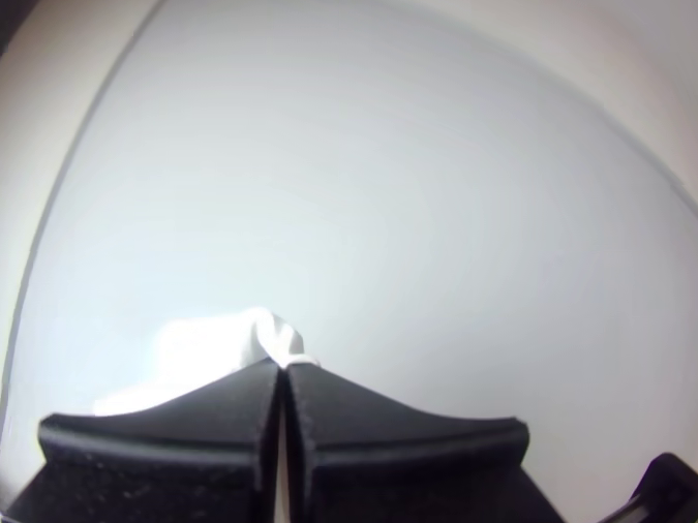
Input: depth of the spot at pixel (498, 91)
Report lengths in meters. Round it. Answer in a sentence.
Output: The range from the camera to the spot at pixel (498, 91) is 0.60 meters.
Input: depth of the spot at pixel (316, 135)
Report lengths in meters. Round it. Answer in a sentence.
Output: The range from the camera to the spot at pixel (316, 135) is 0.57 meters.
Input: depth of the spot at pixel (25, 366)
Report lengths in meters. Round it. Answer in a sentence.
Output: The range from the camera to the spot at pixel (25, 366) is 0.49 meters.
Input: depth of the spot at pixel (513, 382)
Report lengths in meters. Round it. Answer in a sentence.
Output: The range from the camera to the spot at pixel (513, 382) is 0.54 meters.
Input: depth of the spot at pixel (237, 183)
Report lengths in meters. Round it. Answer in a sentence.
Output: The range from the camera to the spot at pixel (237, 183) is 0.55 meters.
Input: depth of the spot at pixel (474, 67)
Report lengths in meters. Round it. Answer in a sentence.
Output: The range from the camera to the spot at pixel (474, 67) is 0.60 meters.
